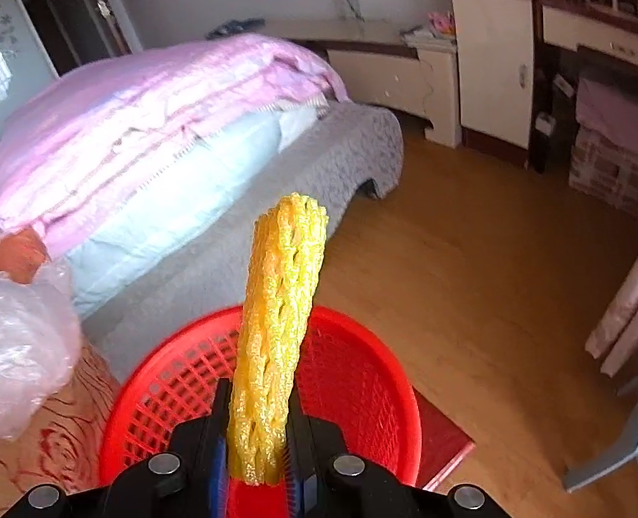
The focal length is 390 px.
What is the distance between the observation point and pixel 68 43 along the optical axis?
2730 millimetres

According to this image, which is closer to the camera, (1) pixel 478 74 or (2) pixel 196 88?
(2) pixel 196 88

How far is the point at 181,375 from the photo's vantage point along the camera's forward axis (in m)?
0.275

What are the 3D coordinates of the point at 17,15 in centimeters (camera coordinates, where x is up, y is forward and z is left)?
(228.5, 214.1, 247.6)

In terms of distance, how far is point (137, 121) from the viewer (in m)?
0.712

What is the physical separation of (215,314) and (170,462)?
0.698ft

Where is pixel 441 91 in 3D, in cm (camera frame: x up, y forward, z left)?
(61.7, 129.7, -46.6)

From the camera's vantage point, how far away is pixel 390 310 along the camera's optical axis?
3.058 feet

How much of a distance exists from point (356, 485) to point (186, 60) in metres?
1.023

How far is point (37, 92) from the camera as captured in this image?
2610 mm

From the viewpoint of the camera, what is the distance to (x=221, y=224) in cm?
85.9

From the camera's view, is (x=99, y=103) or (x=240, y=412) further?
(x=99, y=103)

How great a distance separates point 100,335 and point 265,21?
224.1cm

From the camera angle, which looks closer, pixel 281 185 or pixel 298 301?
pixel 298 301

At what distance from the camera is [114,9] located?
10.176 ft

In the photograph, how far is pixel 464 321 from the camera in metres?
0.869

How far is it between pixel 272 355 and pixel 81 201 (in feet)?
2.457

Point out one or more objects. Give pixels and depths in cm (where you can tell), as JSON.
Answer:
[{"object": "red basket", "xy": [355, 388], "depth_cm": 28.0}, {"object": "yellow foam fruit net", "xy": [279, 324]}]
